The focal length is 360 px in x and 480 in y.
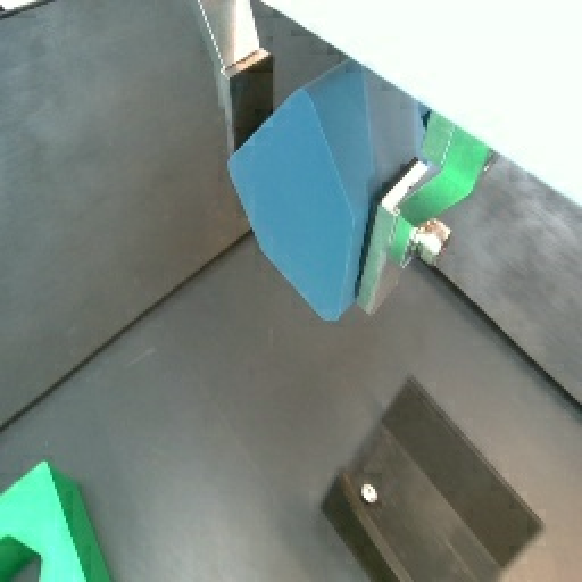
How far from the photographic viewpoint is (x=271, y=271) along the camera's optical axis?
15.18 inches

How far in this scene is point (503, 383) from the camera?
13.47 inches

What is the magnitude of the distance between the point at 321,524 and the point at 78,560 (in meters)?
0.17

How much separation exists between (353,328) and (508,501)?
164 millimetres

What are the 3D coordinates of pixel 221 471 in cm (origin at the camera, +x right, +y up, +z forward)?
(-5.2, -11.1, 29.3)

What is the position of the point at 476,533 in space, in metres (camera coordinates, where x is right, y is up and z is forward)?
(0.150, -0.140, 0.275)

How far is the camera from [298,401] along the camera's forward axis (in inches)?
12.74

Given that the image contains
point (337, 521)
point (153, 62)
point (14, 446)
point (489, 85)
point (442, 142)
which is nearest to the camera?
point (489, 85)

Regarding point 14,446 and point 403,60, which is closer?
point 403,60

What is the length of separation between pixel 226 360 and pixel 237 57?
0.23 meters

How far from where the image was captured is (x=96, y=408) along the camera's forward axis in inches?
12.22

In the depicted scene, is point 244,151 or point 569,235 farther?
point 569,235

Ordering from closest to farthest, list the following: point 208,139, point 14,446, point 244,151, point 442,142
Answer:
point 442,142, point 244,151, point 14,446, point 208,139

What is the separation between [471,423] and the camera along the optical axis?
32.2 centimetres

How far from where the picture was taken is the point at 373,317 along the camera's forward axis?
0.37 meters

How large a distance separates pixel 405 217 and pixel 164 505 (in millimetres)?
260

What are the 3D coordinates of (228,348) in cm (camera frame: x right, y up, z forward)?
(-5.4, -4.0, 34.3)

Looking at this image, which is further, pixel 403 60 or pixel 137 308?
pixel 137 308

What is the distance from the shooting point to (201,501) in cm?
28.3

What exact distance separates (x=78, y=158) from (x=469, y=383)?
0.39 meters

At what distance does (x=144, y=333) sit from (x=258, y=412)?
0.416ft

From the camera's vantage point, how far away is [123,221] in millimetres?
330

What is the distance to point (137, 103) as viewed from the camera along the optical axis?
327 millimetres
